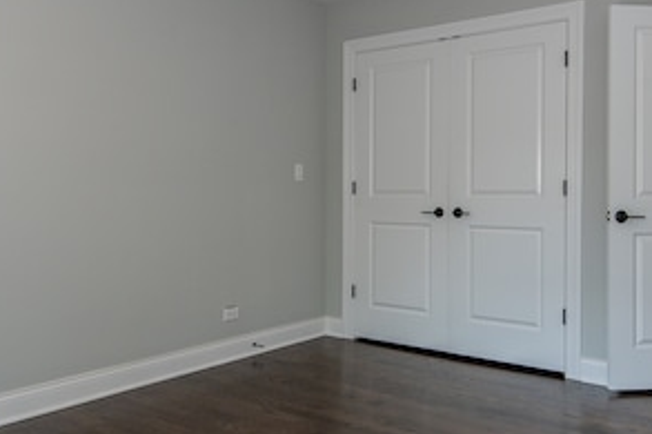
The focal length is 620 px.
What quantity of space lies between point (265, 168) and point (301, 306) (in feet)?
3.58

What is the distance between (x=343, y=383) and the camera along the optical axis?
363cm

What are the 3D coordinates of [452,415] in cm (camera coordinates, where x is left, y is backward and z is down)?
(-65, -309, 101)

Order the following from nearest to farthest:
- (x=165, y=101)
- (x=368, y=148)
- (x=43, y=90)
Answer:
(x=43, y=90)
(x=165, y=101)
(x=368, y=148)

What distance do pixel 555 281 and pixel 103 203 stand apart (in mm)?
2724

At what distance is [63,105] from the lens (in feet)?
10.8

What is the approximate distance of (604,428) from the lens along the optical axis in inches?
113

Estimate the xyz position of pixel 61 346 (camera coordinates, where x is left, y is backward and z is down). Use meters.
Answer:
(1.37, -3.31, 0.68)

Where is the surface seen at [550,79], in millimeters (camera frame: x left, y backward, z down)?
(-1415, -3827, -859)

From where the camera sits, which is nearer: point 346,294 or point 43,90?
point 43,90

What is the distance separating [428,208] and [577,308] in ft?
4.04

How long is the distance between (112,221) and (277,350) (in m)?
1.53

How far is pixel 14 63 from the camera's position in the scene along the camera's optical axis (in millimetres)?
3115

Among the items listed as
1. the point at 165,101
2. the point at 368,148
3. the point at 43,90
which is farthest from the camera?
the point at 368,148

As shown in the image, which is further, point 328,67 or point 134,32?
point 328,67

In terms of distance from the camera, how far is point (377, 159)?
466 cm

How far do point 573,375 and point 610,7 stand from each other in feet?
7.12

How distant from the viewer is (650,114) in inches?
135

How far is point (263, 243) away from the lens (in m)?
4.44

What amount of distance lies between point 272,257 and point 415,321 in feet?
3.72

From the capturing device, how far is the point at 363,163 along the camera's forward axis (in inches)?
186

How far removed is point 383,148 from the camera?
4.63 metres

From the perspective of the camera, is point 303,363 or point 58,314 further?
point 303,363
